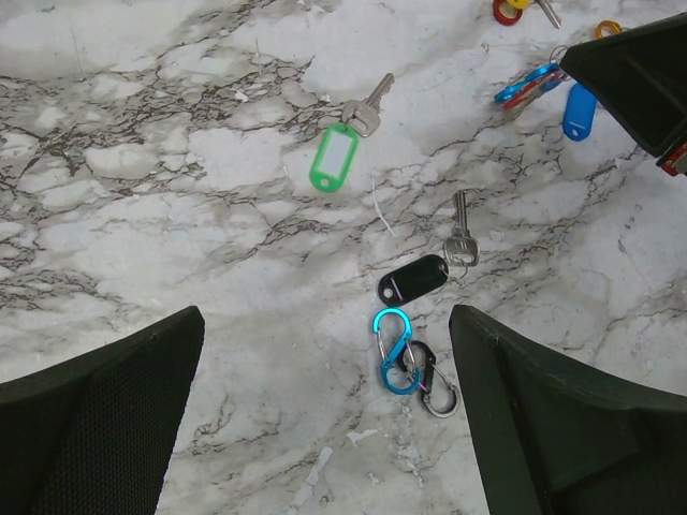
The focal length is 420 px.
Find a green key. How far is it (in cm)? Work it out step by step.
Location: (337, 147)
Edges: (322, 190), (346, 125)
Size in the image = sqrt((346 - 322)^2 + (190 - 125)^2) = 69 px
Actual size: about 4.7 cm
Distance from the camera = focal length * actual size / size in the image = 420 * 4.7 / 69 = 28.6 cm
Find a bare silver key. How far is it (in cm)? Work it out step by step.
Location: (462, 249)
Edges: (462, 190), (462, 265)
Size in the image = 265 - 190 = 75 px
Actual size: about 5.2 cm
Distance from the camera = focal length * actual size / size in the image = 420 * 5.2 / 75 = 29.1 cm
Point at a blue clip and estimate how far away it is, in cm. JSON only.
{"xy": [404, 342], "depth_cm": 24.9}
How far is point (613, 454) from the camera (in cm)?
6.1
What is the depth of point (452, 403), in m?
0.259
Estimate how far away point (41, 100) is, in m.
0.247
